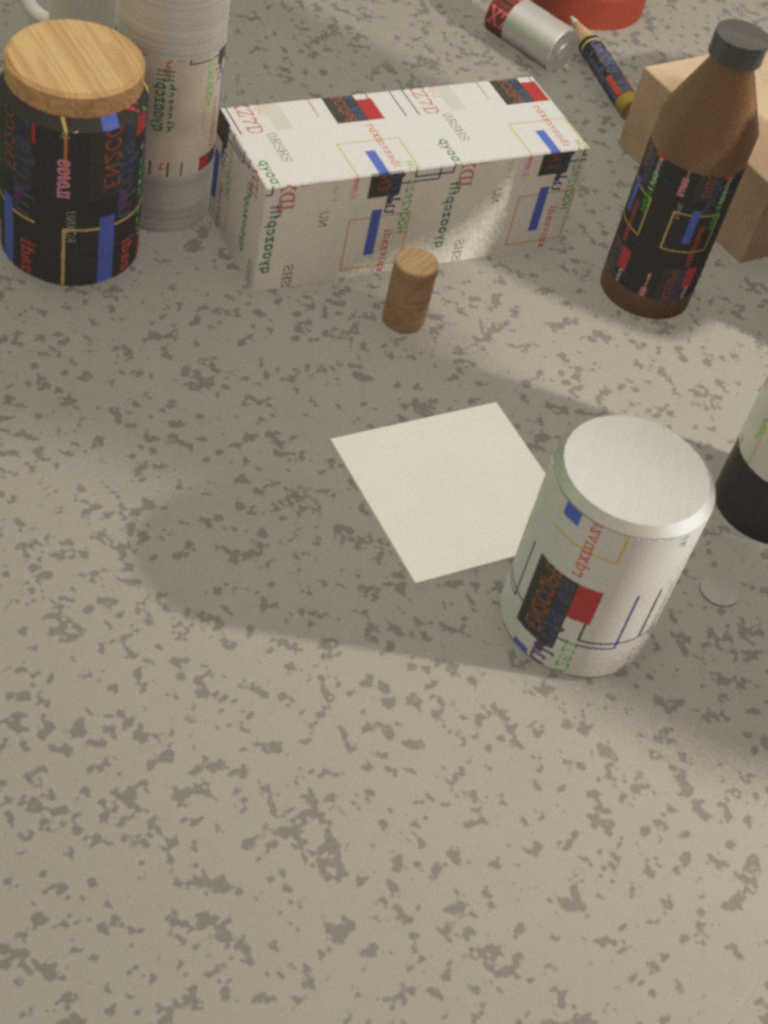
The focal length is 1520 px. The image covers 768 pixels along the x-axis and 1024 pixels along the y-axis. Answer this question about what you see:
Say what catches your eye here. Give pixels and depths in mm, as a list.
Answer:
- jar (72,151): 775 mm
- bottle (687,177): 844 mm

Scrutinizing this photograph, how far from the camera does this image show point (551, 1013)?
0.61 meters

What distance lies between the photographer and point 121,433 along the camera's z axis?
78.0 cm

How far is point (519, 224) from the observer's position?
921 mm

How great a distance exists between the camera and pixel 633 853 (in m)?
0.67

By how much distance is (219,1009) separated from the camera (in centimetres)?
58.8

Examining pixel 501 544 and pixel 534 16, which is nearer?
pixel 501 544

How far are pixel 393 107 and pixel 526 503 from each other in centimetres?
26.0

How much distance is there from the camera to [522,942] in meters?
0.63

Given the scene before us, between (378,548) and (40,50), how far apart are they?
0.31m

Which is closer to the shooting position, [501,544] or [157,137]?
[501,544]

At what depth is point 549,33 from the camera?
3.490ft

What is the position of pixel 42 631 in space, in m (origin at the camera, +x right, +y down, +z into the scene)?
(-0.155, 0.054, 0.691)

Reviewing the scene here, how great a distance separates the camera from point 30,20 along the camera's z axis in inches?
39.98

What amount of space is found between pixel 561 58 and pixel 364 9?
14.7 centimetres

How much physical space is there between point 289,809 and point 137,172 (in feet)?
1.18

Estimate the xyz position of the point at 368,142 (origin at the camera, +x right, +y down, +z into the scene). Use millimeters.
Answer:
(-9, -209, 861)

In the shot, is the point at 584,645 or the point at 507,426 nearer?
the point at 584,645
